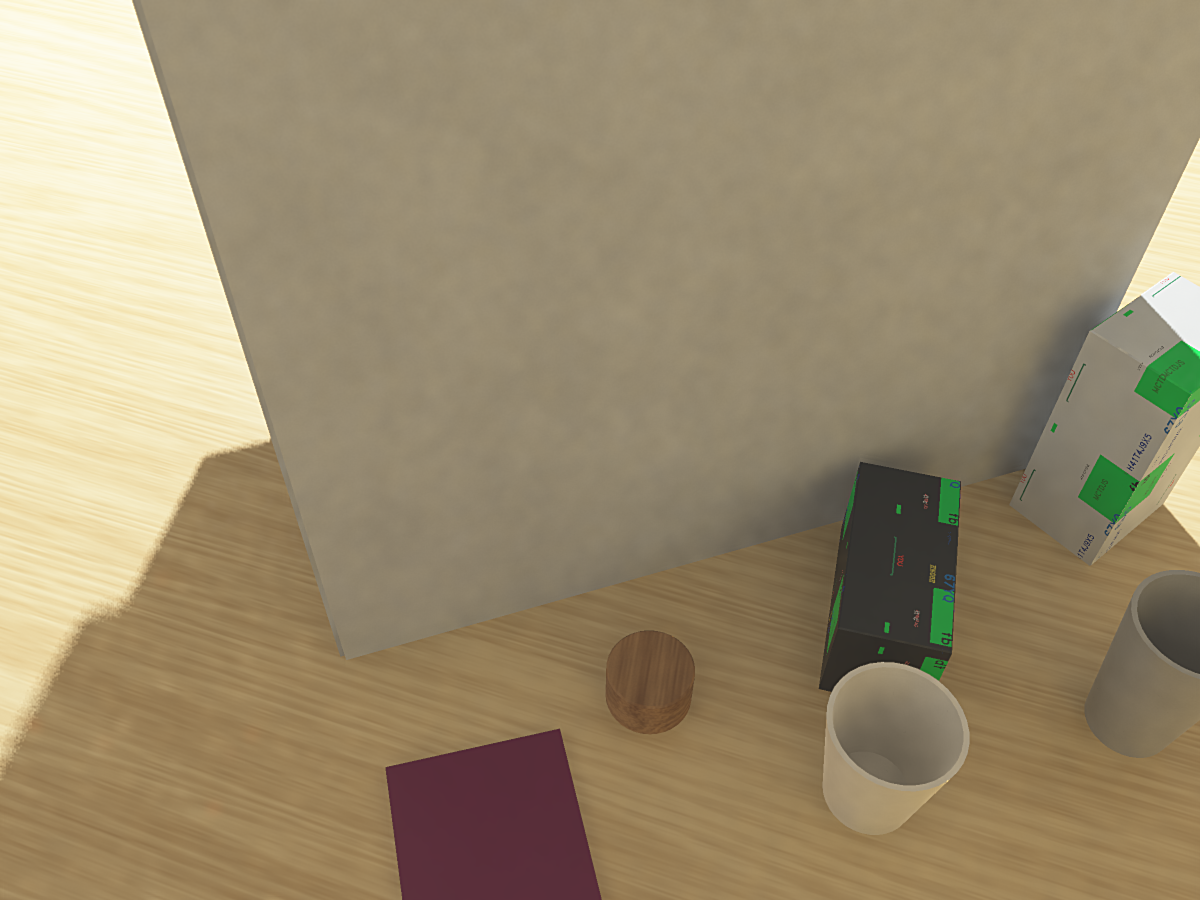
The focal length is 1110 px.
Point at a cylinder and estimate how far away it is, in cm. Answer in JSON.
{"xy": [649, 682], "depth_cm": 63.2}
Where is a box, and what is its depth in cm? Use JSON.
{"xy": [1120, 424], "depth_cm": 65.4}
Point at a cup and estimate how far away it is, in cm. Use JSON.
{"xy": [1143, 679], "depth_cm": 58.4}
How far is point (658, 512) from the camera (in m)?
0.673
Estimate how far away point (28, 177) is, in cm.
100.2
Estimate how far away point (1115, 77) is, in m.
0.536
